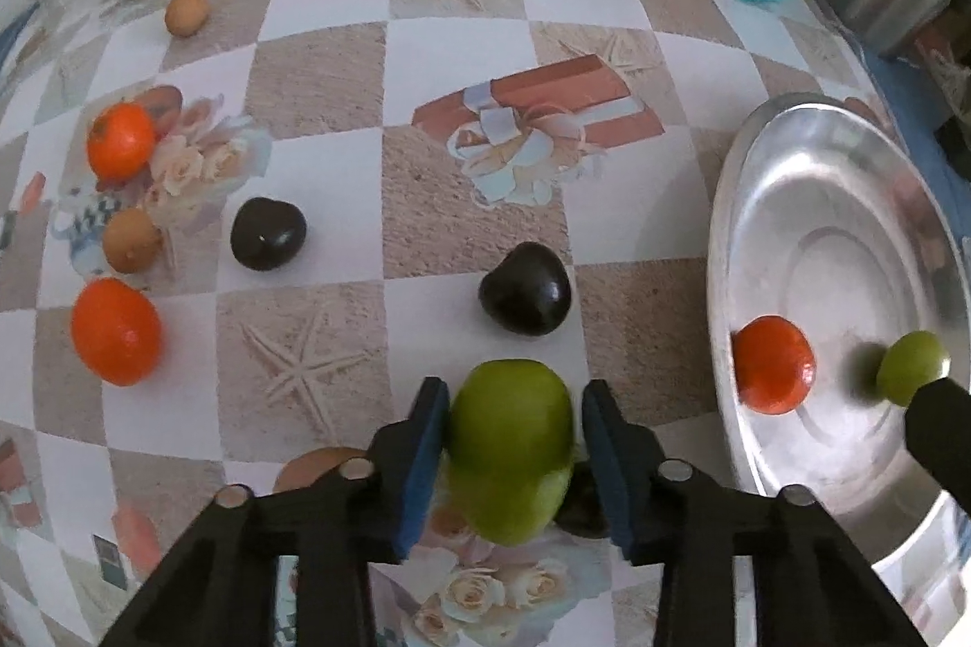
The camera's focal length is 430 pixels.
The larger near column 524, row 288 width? around 27mm
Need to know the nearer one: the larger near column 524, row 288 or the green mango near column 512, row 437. the green mango
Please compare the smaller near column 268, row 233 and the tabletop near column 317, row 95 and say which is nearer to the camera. the smaller
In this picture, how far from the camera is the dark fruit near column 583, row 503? around 114mm
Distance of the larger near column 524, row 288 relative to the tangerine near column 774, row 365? around 91mm
